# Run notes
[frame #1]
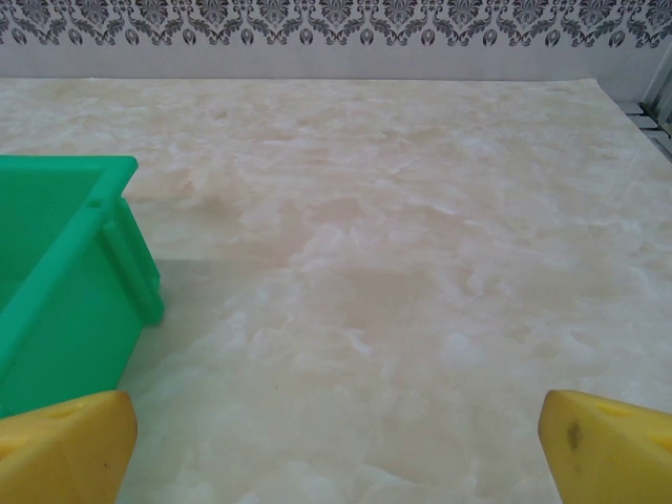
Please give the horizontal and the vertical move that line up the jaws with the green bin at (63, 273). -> left: 9.2 cm, then up: 0.7 cm
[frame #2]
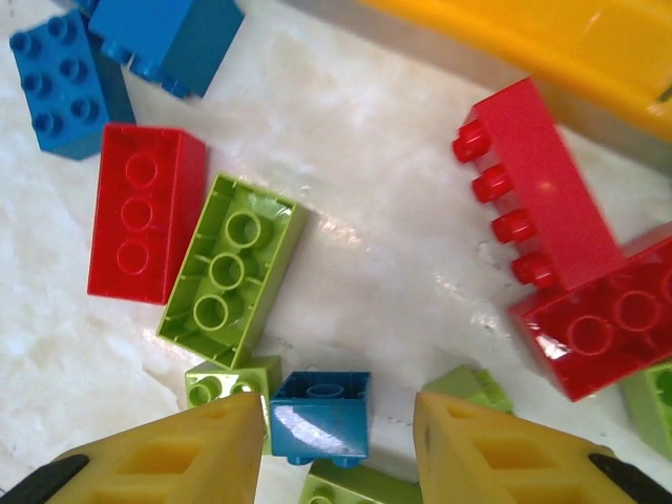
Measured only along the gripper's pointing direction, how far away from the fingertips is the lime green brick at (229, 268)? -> 7.0 cm
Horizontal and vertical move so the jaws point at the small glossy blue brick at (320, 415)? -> left: 0.5 cm, then down: 3.0 cm
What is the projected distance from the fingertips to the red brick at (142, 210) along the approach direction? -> 7.8 cm
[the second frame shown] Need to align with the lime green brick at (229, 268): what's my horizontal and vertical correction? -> left: 4.1 cm, then up: 0.1 cm
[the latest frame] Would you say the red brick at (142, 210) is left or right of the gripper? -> left
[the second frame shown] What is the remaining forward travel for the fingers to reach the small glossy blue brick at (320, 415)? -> 2.8 cm
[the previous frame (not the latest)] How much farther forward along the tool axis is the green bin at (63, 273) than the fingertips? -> 5.3 cm
